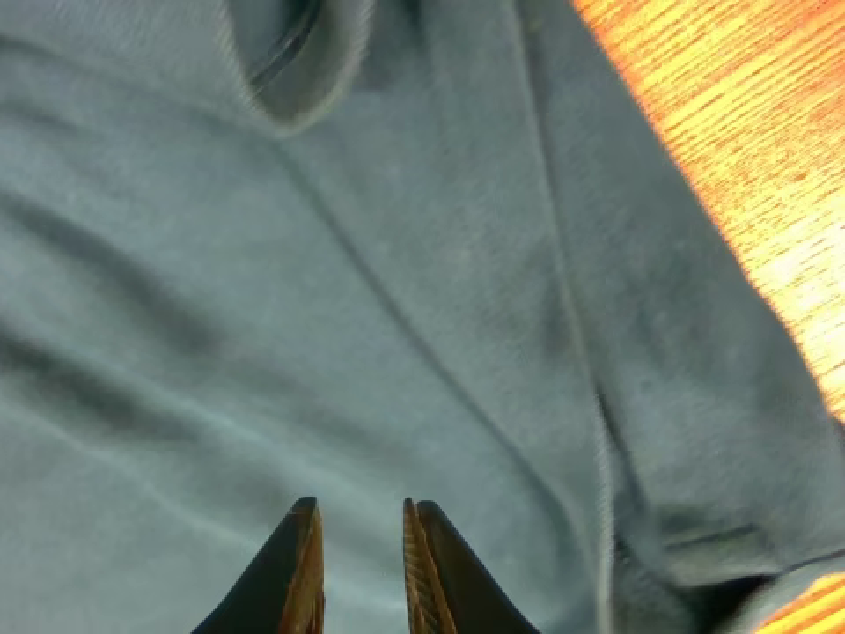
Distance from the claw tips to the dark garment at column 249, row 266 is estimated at ninety-one millimetres.
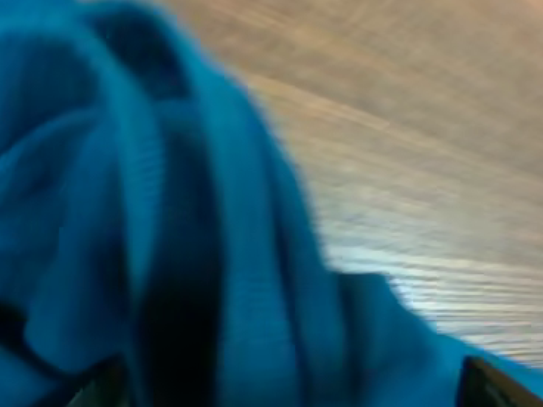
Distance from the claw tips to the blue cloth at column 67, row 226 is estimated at fifty-two millimetres.
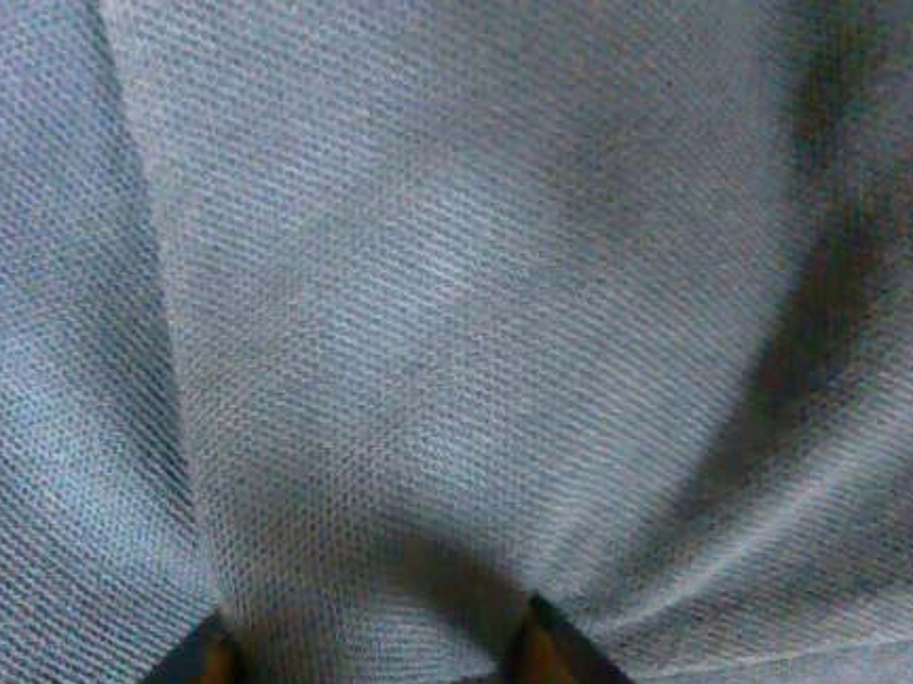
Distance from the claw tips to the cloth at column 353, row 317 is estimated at forty-five millimetres.
